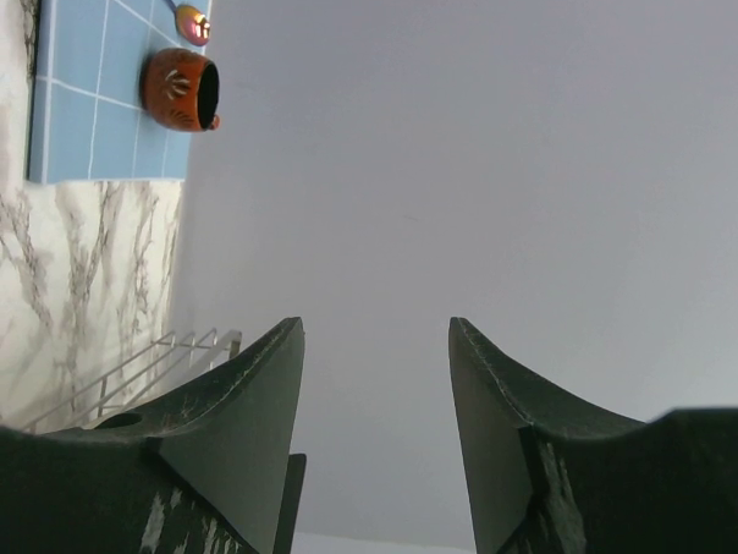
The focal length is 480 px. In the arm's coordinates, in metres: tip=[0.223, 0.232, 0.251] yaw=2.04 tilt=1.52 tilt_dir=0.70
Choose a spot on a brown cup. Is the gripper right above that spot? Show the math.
Brown cup: pixel (180, 80)
Spot straight below the gripper: left of the image
Gap right in the image ≈ -0.067 m (measured parallel to the ground, though from here the point appears right of the landing spot)
Gap up in the image ≈ -0.371 m
Image right, in the arm's axes = (cos(yaw), sin(yaw)) = (cos(2.04), sin(2.04)) = (-0.452, 0.892)
Image up, in the arm's axes = (-sin(yaw), cos(yaw)) = (-0.892, -0.452)
Move = gap right * image right + gap up * image up = -0.067 * (-0.452, 0.892) + (-0.371) * (-0.892, -0.452) = (0.361, 0.108) m
Goal = tip + move = (0.223, 0.232) + (0.361, 0.108) = (0.584, 0.340) m
Length of the move = sqrt(0.361^2 + 0.108^2) = 0.377 m
Lined up (within 0.02 m)? 0.377 >= 0.02, so no
